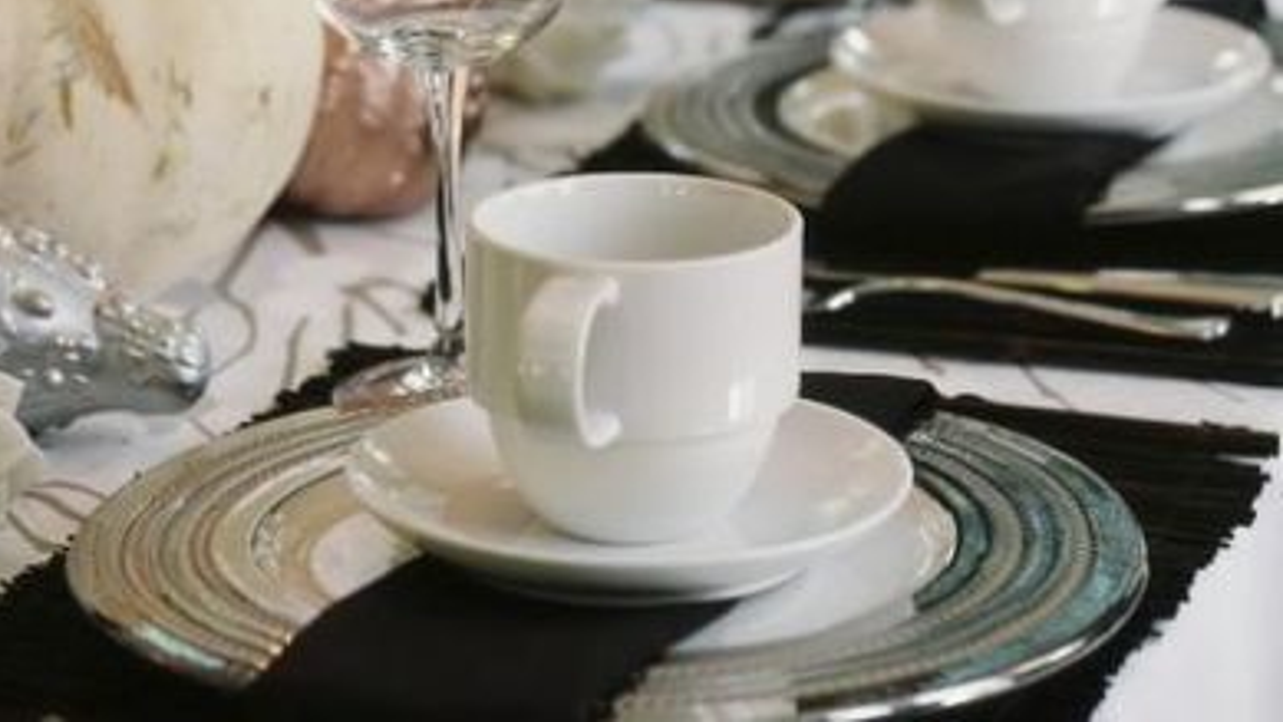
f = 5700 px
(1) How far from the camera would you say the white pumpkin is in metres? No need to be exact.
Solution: about 1.7 meters
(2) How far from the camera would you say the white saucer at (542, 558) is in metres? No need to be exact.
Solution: about 1.4 meters
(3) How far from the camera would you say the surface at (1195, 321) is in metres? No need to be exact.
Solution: about 1.7 meters
